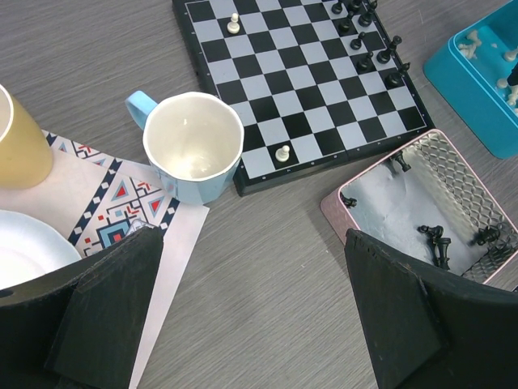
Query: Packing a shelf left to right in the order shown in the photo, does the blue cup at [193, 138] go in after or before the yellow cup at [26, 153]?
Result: After.
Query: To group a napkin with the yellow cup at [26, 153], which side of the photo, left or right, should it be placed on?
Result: Left.
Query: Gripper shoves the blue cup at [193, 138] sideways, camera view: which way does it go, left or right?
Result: Left.
